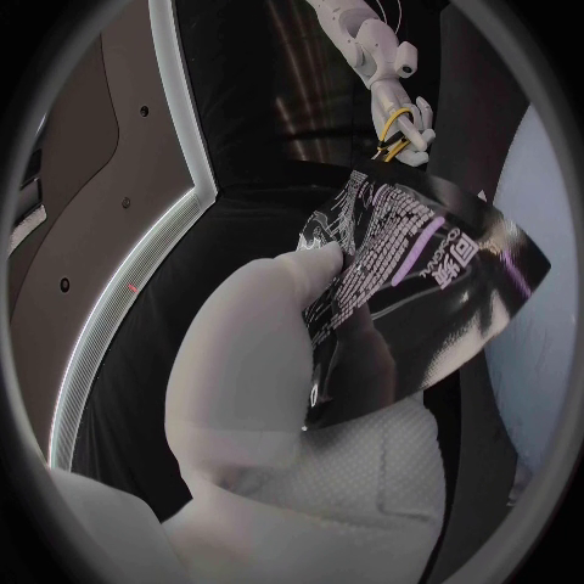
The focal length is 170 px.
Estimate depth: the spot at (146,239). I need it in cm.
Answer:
The camera is 86.2 cm from the spot at (146,239).
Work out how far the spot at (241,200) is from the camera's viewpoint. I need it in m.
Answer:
Around 1.276 m.
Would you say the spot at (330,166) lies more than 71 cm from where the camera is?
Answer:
yes
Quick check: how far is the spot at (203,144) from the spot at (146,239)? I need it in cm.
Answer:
I'd say 73.8 cm.
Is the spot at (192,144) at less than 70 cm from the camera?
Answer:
no
